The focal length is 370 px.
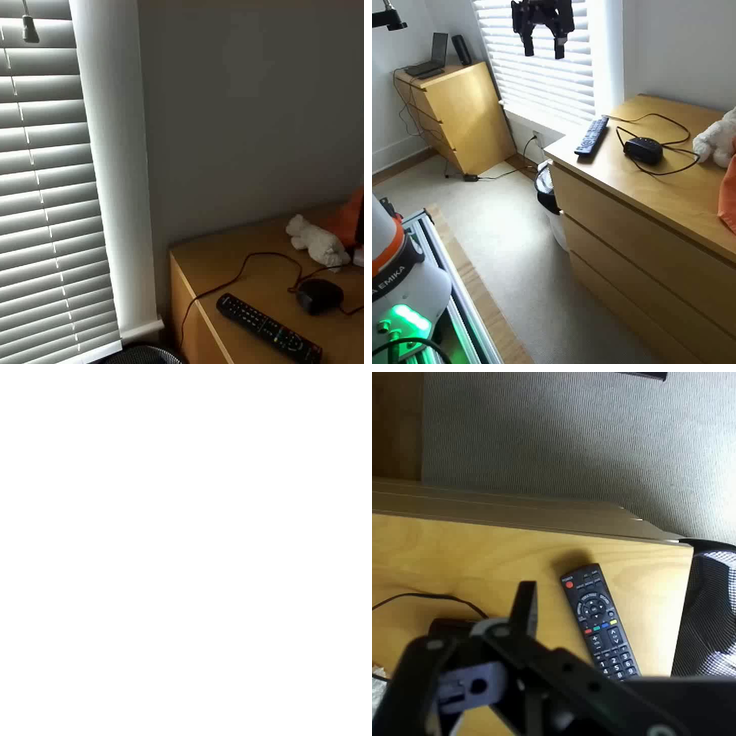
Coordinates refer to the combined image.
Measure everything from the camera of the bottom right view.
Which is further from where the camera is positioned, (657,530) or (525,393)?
(525,393)

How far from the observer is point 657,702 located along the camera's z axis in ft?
0.283

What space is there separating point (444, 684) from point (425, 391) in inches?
47.12

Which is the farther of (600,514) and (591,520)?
(600,514)

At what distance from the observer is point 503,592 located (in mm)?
460

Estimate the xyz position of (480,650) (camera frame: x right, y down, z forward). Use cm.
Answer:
(-2.2, 2.9, 11.3)

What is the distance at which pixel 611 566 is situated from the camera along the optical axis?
44.8 cm

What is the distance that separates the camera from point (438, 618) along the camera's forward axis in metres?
0.471

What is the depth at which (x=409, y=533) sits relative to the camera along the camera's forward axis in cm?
45.1

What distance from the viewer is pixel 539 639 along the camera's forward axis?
0.470m

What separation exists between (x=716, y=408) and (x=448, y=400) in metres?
0.800

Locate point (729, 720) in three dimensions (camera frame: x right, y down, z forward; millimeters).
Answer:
(39, 37, 81)

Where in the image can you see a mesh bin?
(718, 610)

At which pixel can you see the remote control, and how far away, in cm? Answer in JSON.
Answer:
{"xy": [597, 619], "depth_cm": 44.0}

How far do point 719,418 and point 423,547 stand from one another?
1.006m

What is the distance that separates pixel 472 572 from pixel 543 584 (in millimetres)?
87

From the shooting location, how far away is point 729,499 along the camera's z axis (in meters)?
1.152

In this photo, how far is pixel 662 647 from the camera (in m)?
0.463

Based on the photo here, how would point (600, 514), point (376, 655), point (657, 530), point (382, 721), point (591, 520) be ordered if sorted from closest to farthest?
point (382, 721) < point (376, 655) < point (657, 530) < point (591, 520) < point (600, 514)
